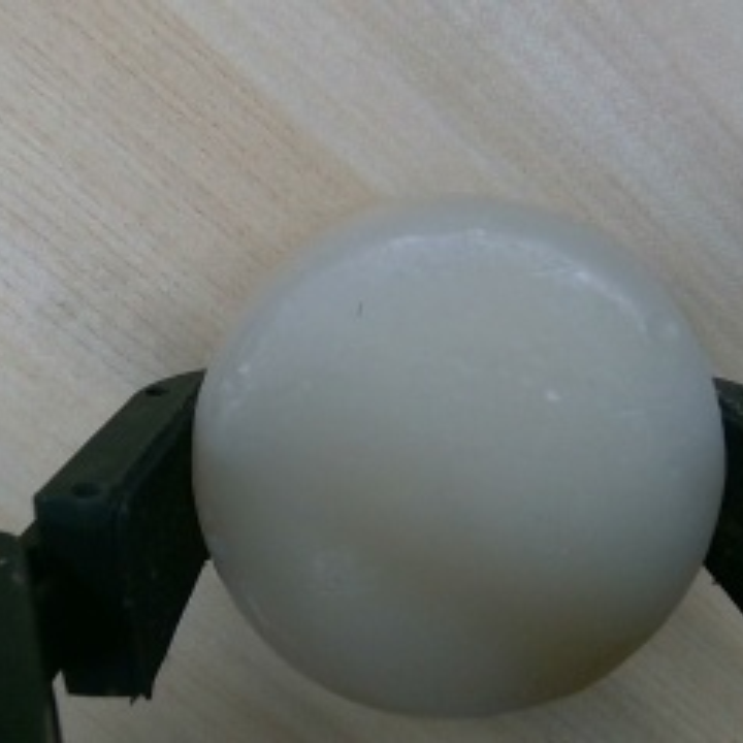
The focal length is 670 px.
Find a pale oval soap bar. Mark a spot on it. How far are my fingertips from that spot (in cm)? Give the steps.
Where the fingertips would meet: pixel (438, 422), depth ≈ 11.2 cm
Pale oval soap bar: pixel (462, 444), depth ≈ 7.3 cm
Ahead = object depth - fingertip depth = 7.3 - 11.2 = -3.9 cm
Right of the fingertips ≈ 0.0 cm
Down from the fingertips ≈ -0.1 cm
Total distance = √(ahead² + right² + down²) = √((-3.9)² + 0.0² + (-0.1)²) = 3.9 cm
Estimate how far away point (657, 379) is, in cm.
7.4
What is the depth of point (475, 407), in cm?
7.2
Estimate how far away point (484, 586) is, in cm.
7.7
